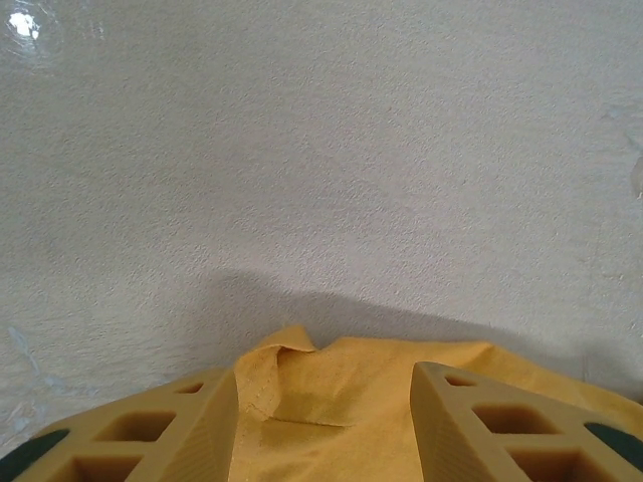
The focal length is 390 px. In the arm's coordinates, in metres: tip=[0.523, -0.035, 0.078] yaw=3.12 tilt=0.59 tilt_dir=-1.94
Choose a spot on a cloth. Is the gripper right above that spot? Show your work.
Cloth: at (325, 414)
Spot straight below the gripper: (292, 347)
Gap right in the image ≈ 0.012 m
Gap up in the image ≈ -0.024 m
Image right, in the arm's axes = (cos(yaw), sin(yaw)) = (cos(3.12), sin(3.12)) = (-1.000, 0.022)
Image up, in the arm's axes = (-sin(yaw), cos(yaw)) = (-0.022, -1.000)
Move = gap right * image right + gap up * image up = 0.012 * (-1.000, 0.022) + (-0.024) * (-0.022, -1.000) = (-0.011, 0.024) m
New position = tip + move = (0.523, -0.035) + (-0.011, 0.024) = (0.512, -0.011) m
Distance to move = sqrt((-0.011)^2 + 0.024^2) = 0.026 m
Lined up (within 0.02 m)? 0.026 >= 0.02, so no
